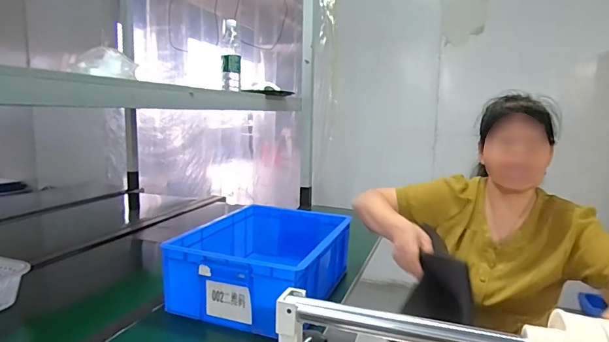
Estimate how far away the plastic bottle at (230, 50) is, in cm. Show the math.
Opposite edges: (231, 18), (230, 91)
Actual size ≈ 22.3 cm
Size in pixels = √((231 − 230)² + (91 − 18)²) = 73 px
Focal length ≈ 410 px
Distance from the camera = focal length × actual size / size in pixels = 410 × 22.3 / 73 = 125.2 cm
